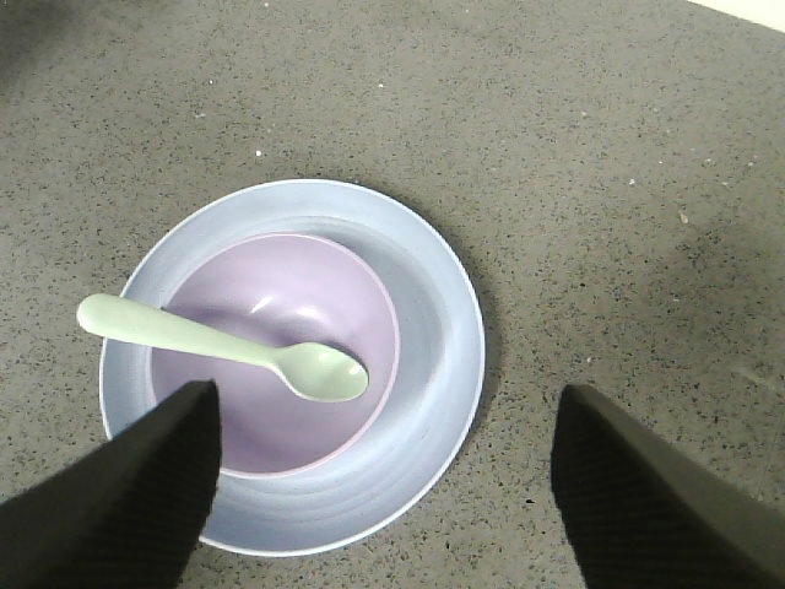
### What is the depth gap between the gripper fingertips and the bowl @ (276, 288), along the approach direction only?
0.246 meters in the pointing direction.

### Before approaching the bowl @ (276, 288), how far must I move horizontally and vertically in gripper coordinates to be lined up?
It's 0.069 meters left and 0.071 meters down.

